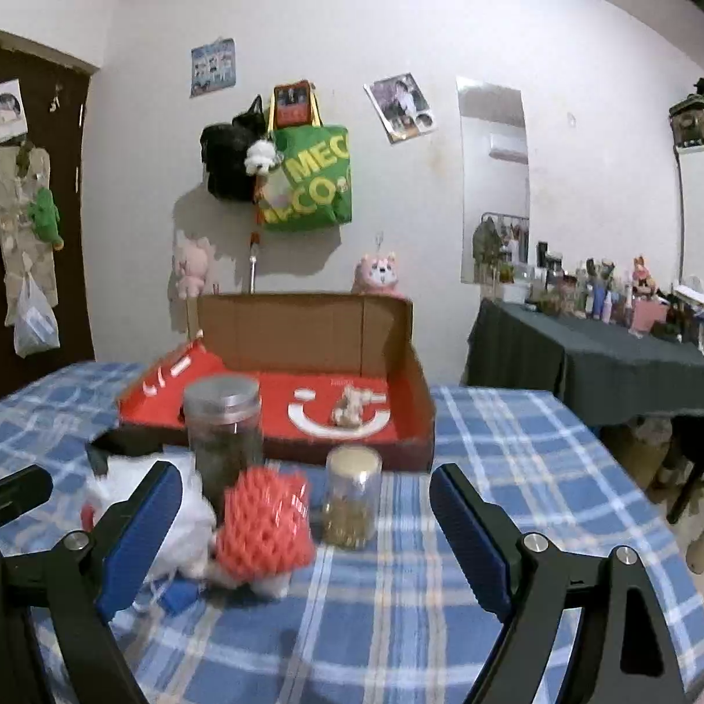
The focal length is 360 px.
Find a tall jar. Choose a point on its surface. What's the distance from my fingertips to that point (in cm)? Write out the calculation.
Where the fingertips would meet: at (306, 468), depth ≈ 12.9 cm
Tall jar: at (224, 433), depth ≈ 23.8 cm
Forward = object depth - fingertip depth = 23.8 - 12.9 = 10.9 cm
Right of the fingertips ≈ -5.5 cm
Down from the fingertips ≈ 0.7 cm
Distance = √(forward² + right² + down²) = √(10.9² + (-5.5)² + 0.7²) = 12.2 cm
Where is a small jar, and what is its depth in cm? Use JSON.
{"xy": [352, 502], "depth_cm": 24.2}
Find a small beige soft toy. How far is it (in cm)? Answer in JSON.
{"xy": [349, 407], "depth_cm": 42.8}
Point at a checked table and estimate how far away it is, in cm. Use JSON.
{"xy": [510, 441], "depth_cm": 39.0}
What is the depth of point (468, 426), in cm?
43.5
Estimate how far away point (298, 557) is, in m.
0.181
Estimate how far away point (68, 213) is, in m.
1.334
